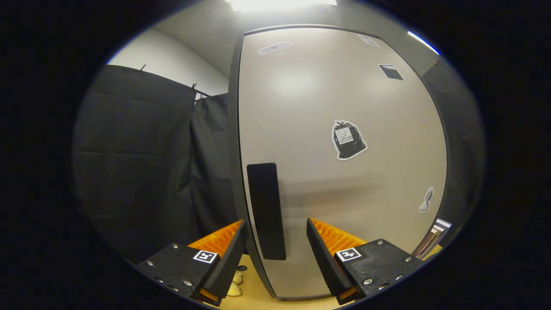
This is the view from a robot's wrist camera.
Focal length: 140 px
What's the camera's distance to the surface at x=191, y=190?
33.2 in
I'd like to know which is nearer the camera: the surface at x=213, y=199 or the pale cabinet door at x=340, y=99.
The pale cabinet door at x=340, y=99
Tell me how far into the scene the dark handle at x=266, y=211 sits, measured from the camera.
5.6 in
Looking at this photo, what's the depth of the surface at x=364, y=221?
5.5 in
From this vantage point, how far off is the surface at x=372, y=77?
5.4 in
